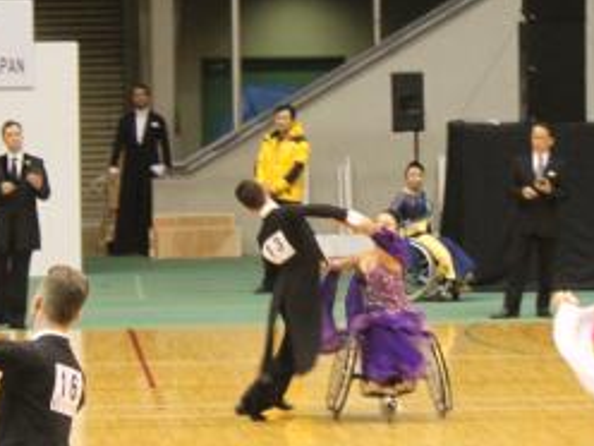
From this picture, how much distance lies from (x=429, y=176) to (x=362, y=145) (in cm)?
99

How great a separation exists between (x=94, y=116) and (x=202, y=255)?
5.40 meters

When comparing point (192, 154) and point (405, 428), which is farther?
point (192, 154)

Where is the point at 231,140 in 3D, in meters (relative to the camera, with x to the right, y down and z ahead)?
(-0.80, -1.01, 29.99)

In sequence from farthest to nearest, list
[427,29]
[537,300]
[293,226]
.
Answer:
1. [427,29]
2. [537,300]
3. [293,226]

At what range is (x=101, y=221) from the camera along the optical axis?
33281mm

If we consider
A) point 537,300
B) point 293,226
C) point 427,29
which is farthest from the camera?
point 427,29

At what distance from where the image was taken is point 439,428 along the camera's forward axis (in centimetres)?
1542

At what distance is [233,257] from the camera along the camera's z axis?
29966 mm

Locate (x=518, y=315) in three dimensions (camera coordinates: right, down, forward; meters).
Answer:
(2.00, 0.83, 22.10)

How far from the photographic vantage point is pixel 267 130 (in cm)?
3002

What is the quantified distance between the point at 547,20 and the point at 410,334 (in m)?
9.31

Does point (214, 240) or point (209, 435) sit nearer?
point (209, 435)

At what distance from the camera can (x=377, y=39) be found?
32.1m

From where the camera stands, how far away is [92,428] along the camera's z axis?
616 inches

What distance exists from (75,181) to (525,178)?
5200 mm

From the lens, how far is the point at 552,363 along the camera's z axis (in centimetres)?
1871

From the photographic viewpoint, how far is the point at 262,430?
15488 millimetres

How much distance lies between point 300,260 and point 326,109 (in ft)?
49.5

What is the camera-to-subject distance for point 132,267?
1135 inches

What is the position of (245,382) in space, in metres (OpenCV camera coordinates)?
(-0.37, 1.15, 17.81)

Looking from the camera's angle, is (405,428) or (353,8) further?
(353,8)

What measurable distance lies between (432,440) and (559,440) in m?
0.77
